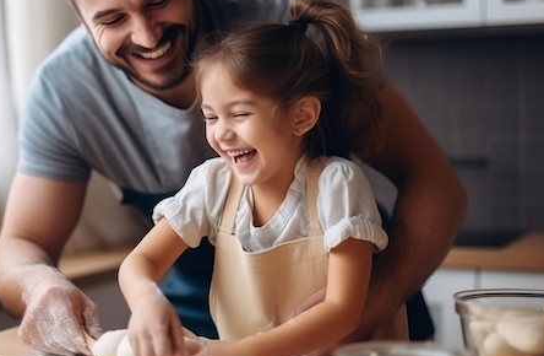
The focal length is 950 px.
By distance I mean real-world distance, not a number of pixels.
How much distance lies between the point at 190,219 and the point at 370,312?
0.26 metres

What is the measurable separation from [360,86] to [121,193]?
0.64m

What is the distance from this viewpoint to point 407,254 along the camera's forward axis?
1.33m

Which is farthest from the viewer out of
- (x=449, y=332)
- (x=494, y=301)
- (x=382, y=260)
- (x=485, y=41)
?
(x=485, y=41)

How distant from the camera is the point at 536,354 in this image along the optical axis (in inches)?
36.6

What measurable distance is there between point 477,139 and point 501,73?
0.67 ft

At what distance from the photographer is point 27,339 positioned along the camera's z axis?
1227 millimetres

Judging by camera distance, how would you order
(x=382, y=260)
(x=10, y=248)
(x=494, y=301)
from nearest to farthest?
(x=494, y=301), (x=382, y=260), (x=10, y=248)

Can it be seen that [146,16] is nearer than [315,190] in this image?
No

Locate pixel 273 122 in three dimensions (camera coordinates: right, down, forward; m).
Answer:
(0.00, -0.07, 1.14)

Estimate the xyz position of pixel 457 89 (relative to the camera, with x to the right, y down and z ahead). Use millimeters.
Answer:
(548, -263, 2818)

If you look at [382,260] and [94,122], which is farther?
[94,122]

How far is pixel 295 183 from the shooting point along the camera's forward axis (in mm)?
1188

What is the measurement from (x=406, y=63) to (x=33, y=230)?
1548mm

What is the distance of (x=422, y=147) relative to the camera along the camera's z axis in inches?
59.7

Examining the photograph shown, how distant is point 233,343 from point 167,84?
56 cm

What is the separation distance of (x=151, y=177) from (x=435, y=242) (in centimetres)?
53

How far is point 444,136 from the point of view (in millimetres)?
2836

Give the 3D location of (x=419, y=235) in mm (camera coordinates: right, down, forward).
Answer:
(211, 81, 1367)

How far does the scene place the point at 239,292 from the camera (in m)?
1.20

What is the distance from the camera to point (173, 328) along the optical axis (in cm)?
105

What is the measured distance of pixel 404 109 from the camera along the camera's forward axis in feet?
5.14

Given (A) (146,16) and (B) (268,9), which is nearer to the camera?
(A) (146,16)
